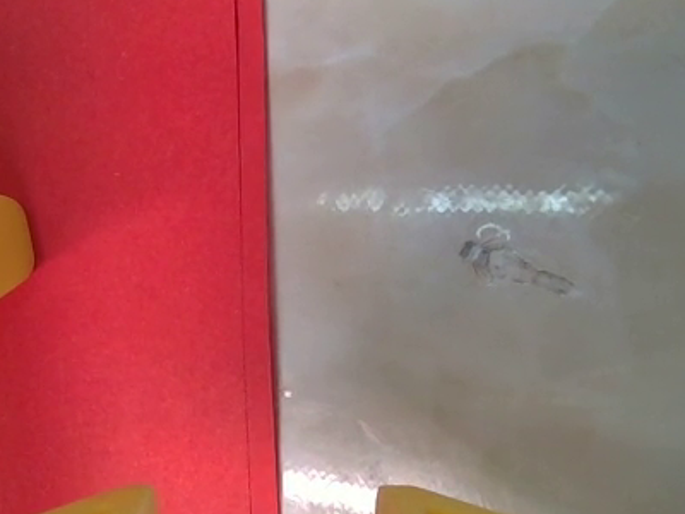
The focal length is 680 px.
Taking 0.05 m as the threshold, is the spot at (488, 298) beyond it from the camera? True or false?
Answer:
true
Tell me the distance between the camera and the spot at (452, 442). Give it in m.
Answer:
0.11
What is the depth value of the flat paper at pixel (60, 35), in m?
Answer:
0.14
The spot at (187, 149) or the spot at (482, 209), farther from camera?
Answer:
spot at (187, 149)
